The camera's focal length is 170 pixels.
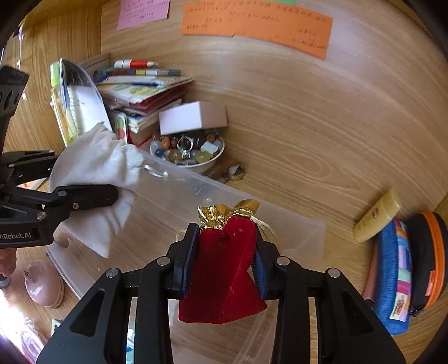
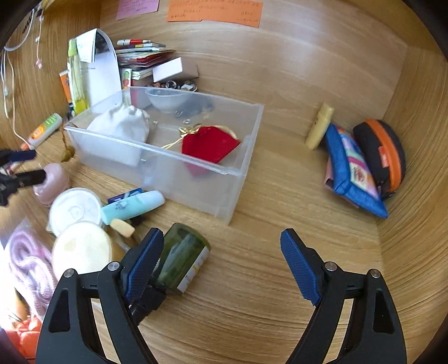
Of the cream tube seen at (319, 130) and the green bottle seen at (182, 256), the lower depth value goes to the green bottle.
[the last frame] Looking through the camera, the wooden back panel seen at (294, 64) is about 25.4 cm away.
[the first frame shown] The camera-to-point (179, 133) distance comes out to 22.8 cm.
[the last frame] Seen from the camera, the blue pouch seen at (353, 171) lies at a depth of 19.2 cm.
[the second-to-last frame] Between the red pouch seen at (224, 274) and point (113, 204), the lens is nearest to the red pouch seen at (224, 274).
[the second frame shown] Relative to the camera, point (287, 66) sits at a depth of 26.3 cm.
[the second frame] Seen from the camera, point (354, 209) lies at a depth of 22.7 cm.
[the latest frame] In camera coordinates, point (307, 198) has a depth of 22.8 cm.
